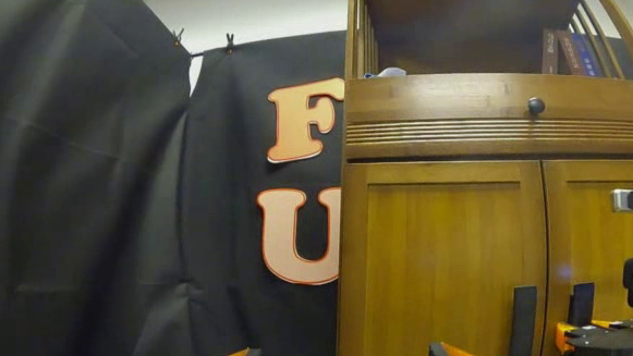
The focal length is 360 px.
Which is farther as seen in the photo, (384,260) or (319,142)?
(319,142)

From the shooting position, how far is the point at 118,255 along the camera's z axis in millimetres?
811

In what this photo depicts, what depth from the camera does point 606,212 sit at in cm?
37.8

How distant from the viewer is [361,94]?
0.548m

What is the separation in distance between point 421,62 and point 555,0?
1.479 ft

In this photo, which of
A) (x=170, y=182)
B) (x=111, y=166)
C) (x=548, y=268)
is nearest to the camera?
(x=548, y=268)

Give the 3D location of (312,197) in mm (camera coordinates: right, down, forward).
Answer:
(-13, 65, 1013)

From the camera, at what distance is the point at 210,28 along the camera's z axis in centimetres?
222.1

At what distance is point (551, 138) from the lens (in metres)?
0.429

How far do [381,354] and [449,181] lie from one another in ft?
0.961

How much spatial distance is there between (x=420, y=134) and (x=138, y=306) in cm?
88.7

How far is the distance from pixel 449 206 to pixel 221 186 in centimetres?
83.4

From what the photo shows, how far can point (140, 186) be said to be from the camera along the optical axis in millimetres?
940

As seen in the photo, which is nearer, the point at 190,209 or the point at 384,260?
the point at 384,260

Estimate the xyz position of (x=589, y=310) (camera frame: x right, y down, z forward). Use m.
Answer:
(0.369, 0.202, 0.332)

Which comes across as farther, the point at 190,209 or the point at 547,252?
the point at 190,209

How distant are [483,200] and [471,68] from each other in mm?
653

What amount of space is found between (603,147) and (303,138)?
834mm

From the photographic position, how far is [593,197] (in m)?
0.389

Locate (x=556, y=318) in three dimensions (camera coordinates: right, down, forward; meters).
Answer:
(0.328, 0.218, 0.361)

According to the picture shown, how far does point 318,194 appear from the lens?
101.5 centimetres

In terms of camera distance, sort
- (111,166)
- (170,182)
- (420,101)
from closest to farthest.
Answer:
1. (420,101)
2. (111,166)
3. (170,182)

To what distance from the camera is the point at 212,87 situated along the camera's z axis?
1.243 m
